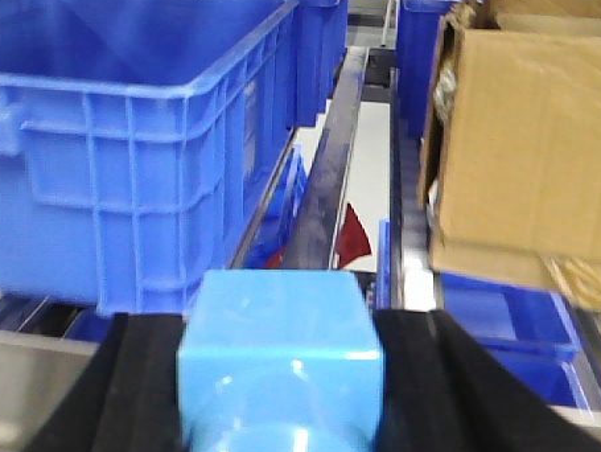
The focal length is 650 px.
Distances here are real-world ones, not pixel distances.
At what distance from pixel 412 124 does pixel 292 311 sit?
2.424ft

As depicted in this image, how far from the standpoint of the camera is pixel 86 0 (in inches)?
29.11

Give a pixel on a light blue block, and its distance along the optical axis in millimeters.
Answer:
(279, 342), 98 millimeters

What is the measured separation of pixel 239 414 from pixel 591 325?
0.444 meters

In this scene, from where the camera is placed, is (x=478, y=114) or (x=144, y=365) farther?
(x=478, y=114)

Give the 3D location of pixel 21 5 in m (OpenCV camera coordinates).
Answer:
(-0.304, -0.240, 0.691)

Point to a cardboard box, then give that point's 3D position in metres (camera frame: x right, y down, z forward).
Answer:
(567, 139), at (0.179, -0.059, 0.447)

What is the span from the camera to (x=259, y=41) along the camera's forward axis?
0.502 metres

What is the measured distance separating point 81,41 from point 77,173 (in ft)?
1.421

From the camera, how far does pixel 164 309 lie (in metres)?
0.440

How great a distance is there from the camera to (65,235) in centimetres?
41.9

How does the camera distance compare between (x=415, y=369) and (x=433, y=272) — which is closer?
(x=415, y=369)

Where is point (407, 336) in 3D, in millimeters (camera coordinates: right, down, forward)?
(17, 18, 109)

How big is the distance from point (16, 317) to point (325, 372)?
0.437 m

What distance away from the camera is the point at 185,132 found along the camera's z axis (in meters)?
0.376

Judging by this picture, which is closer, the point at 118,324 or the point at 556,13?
the point at 118,324

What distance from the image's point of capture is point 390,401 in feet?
0.322

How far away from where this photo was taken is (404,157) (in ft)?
2.451

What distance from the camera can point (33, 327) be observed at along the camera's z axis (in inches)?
19.09
